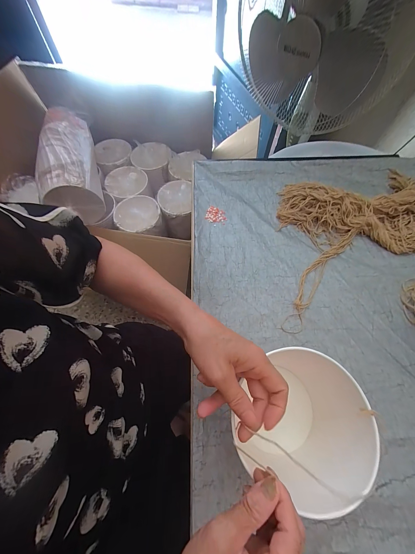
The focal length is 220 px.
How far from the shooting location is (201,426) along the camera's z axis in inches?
14.16

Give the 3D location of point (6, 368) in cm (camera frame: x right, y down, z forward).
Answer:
(-17.8, 8.1, 19.4)

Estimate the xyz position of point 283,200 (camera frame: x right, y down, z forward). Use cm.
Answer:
(19.1, -19.2, 54.9)

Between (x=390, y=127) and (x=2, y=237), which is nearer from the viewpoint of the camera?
(x=2, y=237)

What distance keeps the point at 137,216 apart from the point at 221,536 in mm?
764

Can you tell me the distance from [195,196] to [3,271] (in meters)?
0.430

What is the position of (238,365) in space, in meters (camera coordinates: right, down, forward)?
(0.034, 0.097, 0.239)

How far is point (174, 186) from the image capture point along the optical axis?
31.81 inches

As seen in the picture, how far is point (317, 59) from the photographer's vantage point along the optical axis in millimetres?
619

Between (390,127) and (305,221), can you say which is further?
(390,127)

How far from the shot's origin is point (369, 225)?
1.630 feet

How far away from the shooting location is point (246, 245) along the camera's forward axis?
19.85 inches

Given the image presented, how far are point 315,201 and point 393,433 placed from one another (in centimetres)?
46.7

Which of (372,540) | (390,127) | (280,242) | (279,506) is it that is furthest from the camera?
(390,127)

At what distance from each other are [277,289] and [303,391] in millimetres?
192

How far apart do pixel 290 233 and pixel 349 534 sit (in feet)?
1.689

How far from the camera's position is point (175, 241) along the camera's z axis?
72.6cm

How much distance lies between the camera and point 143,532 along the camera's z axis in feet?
1.383

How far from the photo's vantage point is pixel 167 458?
19.71 inches

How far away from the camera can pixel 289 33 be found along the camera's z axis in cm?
54.5

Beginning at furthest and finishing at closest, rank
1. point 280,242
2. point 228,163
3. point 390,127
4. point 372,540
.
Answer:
point 390,127 → point 228,163 → point 280,242 → point 372,540

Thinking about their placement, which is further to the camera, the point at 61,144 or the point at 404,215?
the point at 61,144

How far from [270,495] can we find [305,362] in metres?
0.217
